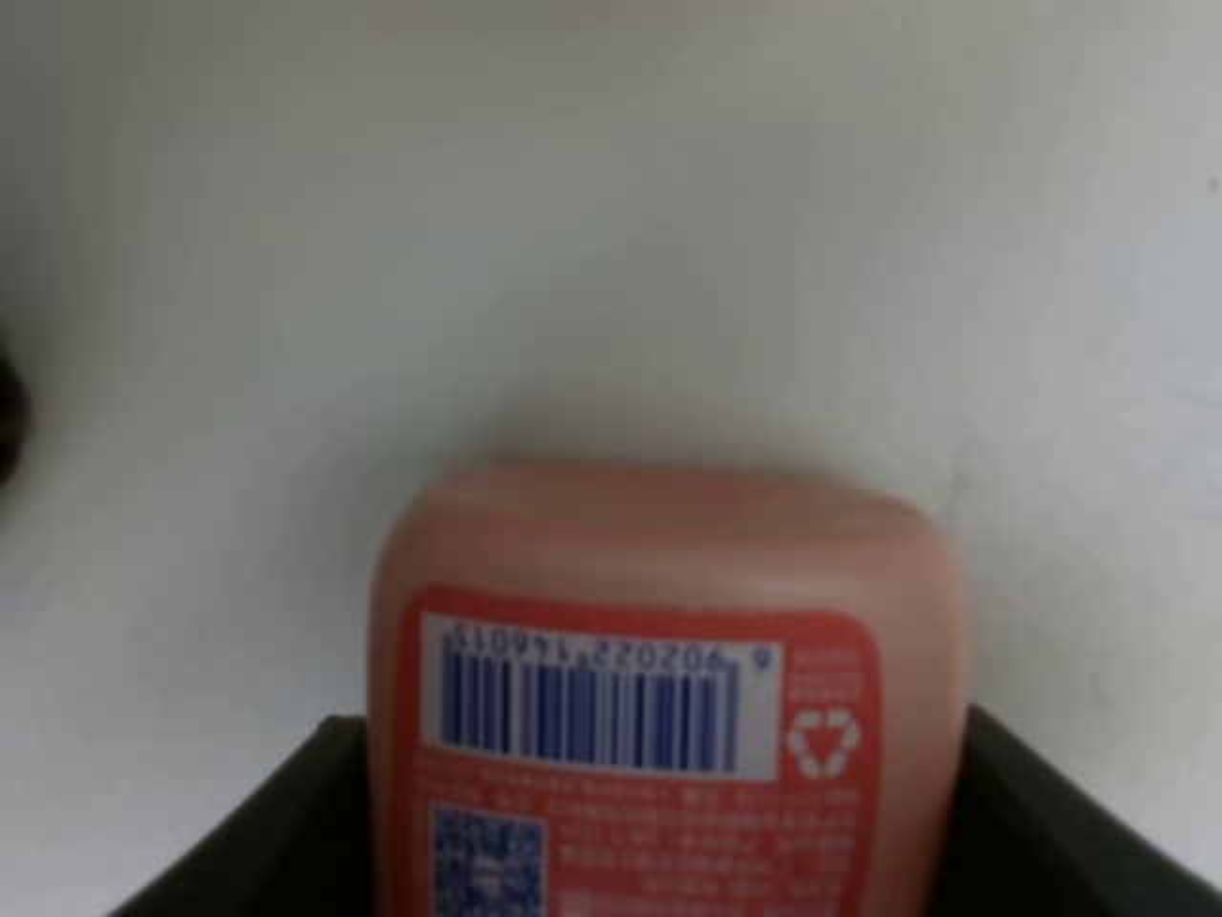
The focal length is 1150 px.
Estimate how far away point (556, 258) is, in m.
0.12
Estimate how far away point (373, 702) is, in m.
0.10
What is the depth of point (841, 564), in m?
0.10
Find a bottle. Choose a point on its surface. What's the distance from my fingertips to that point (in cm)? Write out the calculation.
Where the fingertips would meet: pixel (652, 748), depth ≈ 12.4 cm
Bottle: pixel (669, 688), depth ≈ 9.2 cm
Forward = object depth - fingertip depth = 9.2 - 12.4 = -3.2 cm
Right of the fingertips ≈ 0.0 cm
Down from the fingertips ≈ -1.2 cm
Straight-line distance = √(forward² + right² + down²) = √((-3.2)² + 0.0² + (-1.2)²) = 3.4 cm
